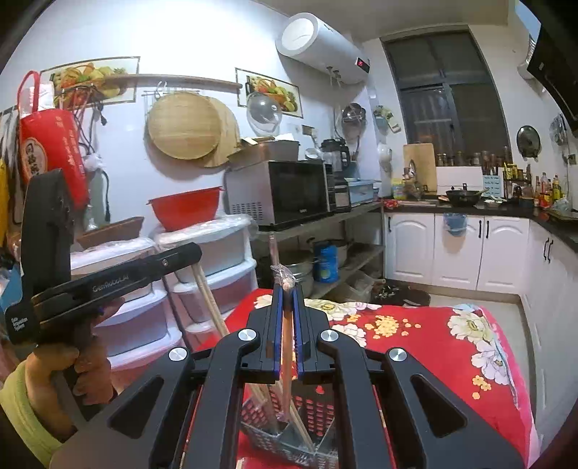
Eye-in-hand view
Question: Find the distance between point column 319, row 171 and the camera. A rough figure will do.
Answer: Looks like 107 centimeters.

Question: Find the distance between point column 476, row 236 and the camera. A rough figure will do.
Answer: Looks like 115 centimeters.

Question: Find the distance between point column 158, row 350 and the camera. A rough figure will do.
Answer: Looks like 56 centimeters.

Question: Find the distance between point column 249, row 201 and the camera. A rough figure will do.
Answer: Looks like 95 centimeters.

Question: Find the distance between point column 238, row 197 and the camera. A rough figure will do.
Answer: Looks like 101 centimeters.

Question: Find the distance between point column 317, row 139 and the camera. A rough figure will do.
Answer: Looks like 162 centimeters.

